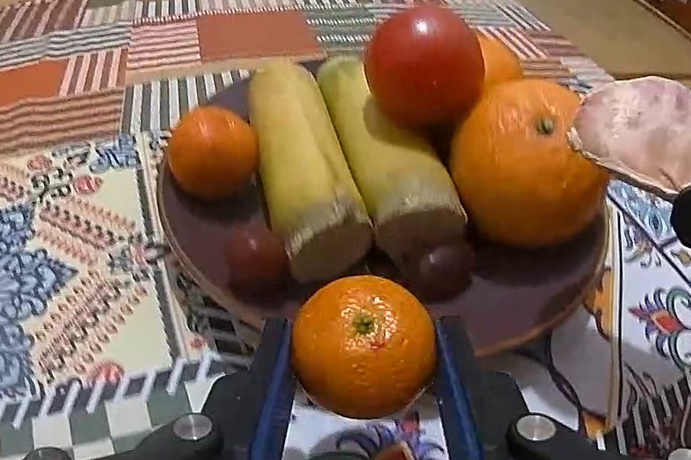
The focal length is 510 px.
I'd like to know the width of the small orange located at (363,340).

About 31 mm

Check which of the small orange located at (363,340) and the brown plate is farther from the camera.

The brown plate

